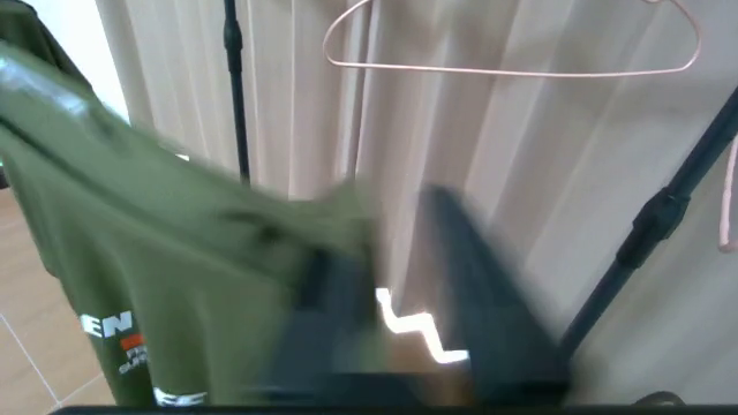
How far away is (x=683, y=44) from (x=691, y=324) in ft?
1.888

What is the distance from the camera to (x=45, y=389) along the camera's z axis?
0.901 metres

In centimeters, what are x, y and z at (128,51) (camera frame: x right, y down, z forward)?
(-77.7, -51.0, 119.9)

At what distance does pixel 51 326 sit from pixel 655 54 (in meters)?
1.500

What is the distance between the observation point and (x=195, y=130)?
1.262 metres

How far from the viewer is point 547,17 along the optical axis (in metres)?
0.597

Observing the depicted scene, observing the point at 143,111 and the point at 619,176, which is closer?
the point at 619,176

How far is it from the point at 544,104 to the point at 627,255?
1.199 feet

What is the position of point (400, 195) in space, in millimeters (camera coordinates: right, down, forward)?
(84, -32, 950)

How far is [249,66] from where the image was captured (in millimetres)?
978

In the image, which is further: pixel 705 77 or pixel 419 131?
pixel 419 131

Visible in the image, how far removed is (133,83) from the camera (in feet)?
4.237

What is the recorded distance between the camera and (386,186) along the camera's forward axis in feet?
3.156

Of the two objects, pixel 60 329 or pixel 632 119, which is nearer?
pixel 632 119

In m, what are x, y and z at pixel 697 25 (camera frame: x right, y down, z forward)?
(0.455, -0.252, 0.510)

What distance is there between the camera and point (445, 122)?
0.752 meters

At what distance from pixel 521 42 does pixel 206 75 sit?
0.853m

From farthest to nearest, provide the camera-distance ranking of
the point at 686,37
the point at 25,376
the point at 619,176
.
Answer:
the point at 25,376, the point at 619,176, the point at 686,37

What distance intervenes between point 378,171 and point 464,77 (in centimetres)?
32.4

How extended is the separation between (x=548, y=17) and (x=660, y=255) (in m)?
0.499

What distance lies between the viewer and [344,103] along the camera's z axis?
90.0cm

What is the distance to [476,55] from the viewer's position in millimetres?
668

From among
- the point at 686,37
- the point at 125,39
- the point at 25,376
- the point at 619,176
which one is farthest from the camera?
the point at 125,39
